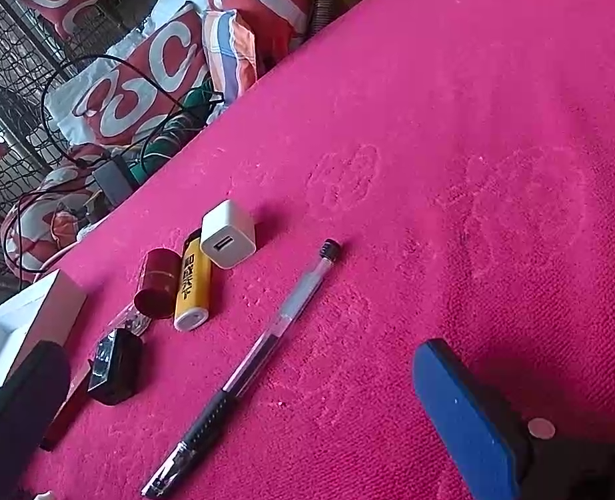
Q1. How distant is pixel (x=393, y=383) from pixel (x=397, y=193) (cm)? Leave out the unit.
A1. 9.4

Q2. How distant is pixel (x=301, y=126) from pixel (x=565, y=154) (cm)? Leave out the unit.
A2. 21.1

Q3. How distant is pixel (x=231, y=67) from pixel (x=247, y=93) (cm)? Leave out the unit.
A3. 6.2

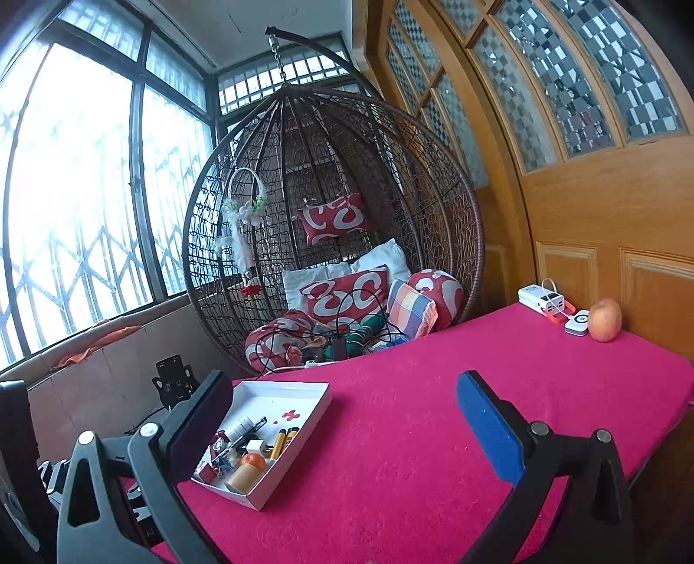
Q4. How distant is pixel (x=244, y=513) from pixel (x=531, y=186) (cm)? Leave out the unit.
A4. 94.4

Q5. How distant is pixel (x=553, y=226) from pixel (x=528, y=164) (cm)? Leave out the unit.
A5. 18.6

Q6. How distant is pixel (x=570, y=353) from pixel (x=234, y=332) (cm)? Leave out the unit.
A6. 97.3

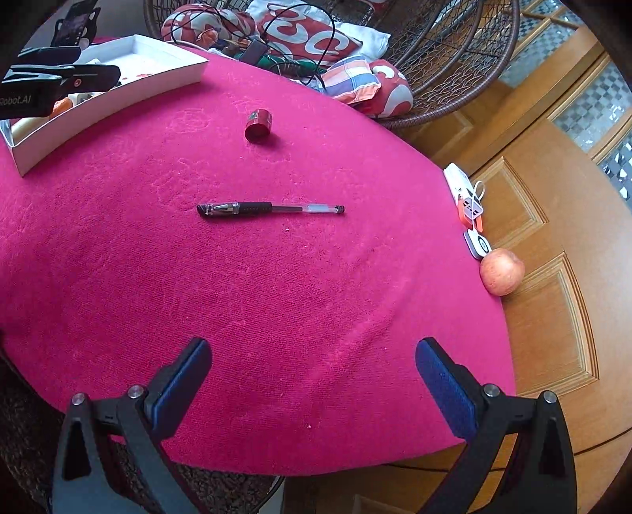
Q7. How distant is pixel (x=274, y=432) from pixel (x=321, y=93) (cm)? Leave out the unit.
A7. 56.6

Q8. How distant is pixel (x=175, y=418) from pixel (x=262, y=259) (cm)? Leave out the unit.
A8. 13.7

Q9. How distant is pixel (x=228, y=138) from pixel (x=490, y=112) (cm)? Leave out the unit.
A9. 69.9

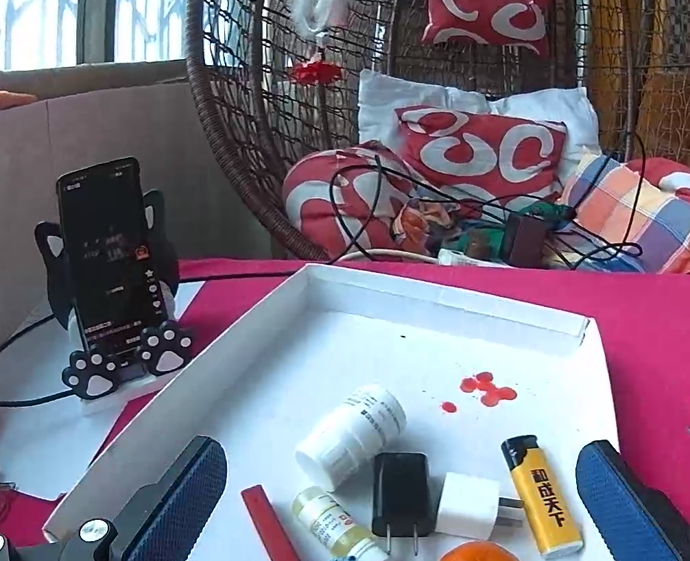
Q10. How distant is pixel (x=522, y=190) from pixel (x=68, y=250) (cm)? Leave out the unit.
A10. 78.6

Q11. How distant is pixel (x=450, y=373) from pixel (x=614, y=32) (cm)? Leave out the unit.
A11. 101.8

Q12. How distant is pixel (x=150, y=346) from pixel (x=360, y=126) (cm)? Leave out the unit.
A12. 73.5

